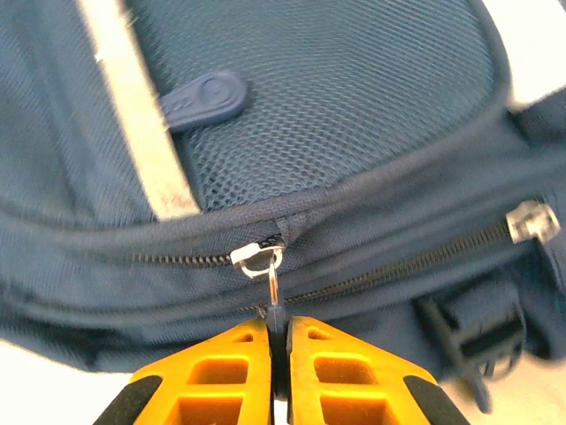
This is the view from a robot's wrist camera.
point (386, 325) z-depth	12.1 cm
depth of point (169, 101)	9.4 cm
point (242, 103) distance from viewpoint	9.4 cm
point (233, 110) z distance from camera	9.3 cm
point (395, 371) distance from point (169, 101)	8.5 cm
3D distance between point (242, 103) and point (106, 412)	7.5 cm
